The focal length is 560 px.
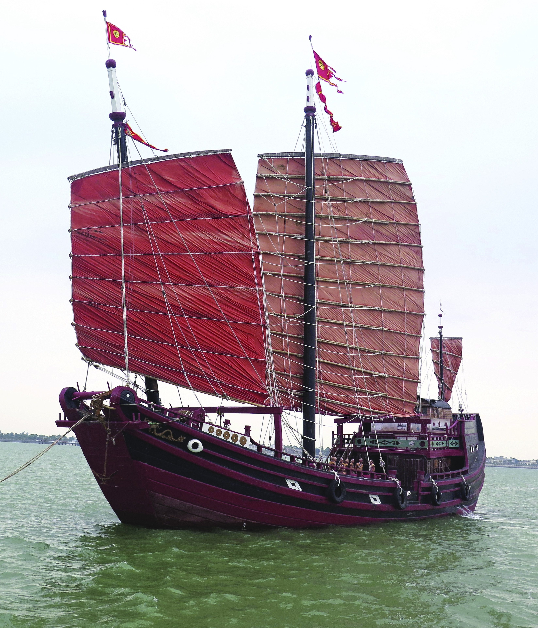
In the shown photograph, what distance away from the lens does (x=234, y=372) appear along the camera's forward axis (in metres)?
14.6

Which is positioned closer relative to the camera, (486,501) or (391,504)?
(391,504)

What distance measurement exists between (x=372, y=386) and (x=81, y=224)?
11.0m

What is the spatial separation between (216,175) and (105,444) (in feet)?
24.6

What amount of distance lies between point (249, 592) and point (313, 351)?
31.1ft

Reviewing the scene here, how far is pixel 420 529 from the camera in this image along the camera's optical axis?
15.2 meters

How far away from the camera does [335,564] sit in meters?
10.3

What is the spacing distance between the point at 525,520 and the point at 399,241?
11.4 meters

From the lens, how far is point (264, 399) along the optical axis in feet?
48.4

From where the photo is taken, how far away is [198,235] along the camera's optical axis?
1476cm

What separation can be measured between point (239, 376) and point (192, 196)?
4940 mm

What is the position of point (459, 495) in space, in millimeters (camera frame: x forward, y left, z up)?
(19031, -6521, -6202)

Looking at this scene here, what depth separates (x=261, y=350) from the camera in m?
14.8

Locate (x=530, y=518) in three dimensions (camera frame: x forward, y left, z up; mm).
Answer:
(21859, -10294, -8022)

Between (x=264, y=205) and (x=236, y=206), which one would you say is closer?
(x=236, y=206)

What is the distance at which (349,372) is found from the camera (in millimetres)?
19250

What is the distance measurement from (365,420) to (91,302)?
10353 millimetres

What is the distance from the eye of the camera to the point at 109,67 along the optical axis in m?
14.3

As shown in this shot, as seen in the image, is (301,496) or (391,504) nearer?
(301,496)

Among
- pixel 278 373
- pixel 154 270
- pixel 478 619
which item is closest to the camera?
pixel 478 619

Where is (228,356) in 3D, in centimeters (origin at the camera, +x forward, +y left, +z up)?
(1460, 107, -111)

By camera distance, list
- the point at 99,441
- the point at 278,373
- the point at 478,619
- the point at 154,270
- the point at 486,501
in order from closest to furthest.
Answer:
the point at 478,619 < the point at 99,441 < the point at 154,270 < the point at 278,373 < the point at 486,501

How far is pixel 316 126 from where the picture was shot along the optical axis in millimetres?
19156
